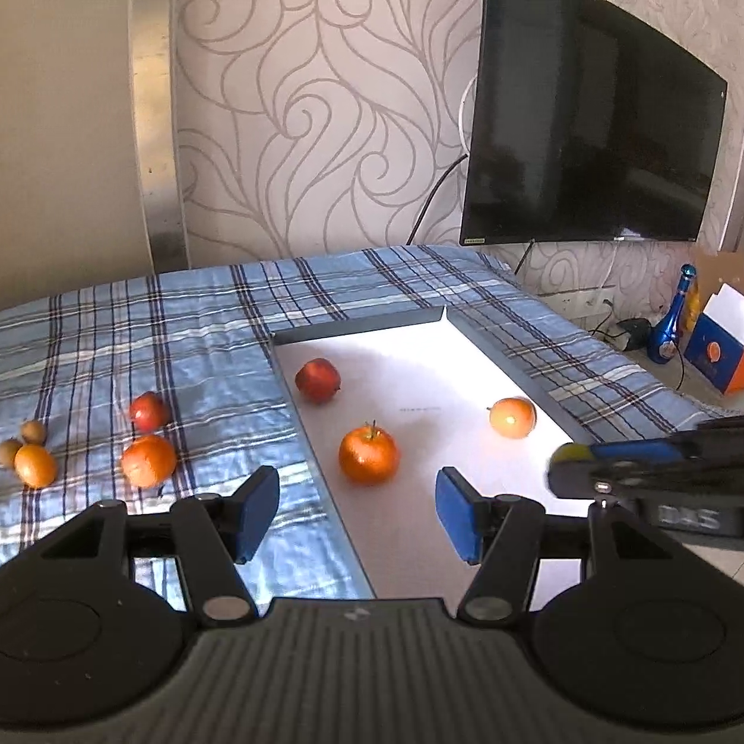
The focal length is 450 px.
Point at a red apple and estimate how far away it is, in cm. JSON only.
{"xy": [318, 380], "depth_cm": 35.0}
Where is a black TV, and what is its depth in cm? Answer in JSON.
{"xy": [591, 131], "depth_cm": 68.8}
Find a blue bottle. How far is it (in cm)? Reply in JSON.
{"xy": [671, 327], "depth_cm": 105.4}
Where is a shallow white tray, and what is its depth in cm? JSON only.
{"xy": [419, 386], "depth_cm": 37.3}
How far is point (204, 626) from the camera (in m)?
0.056
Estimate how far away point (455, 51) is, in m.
0.599
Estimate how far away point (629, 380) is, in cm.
39.1
